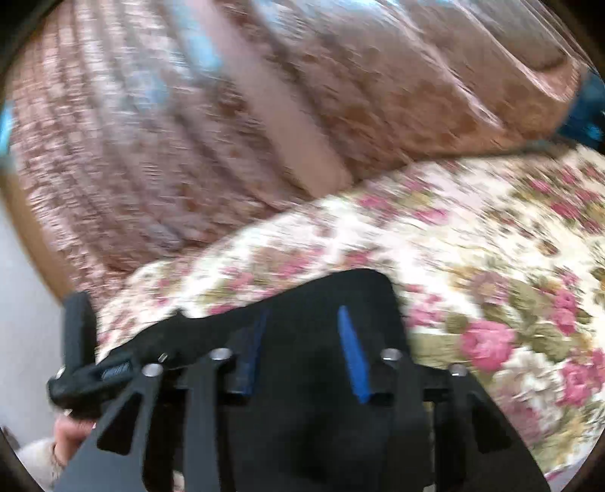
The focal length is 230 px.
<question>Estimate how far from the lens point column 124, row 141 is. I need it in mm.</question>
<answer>I'd estimate 424 millimetres.</answer>
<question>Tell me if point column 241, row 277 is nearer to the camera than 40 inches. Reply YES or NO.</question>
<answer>YES</answer>
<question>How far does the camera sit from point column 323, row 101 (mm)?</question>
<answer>415 millimetres.</answer>
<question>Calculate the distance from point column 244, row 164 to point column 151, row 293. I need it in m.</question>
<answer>I get 0.443 metres.</answer>
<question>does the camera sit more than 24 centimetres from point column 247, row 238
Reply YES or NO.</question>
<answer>YES</answer>
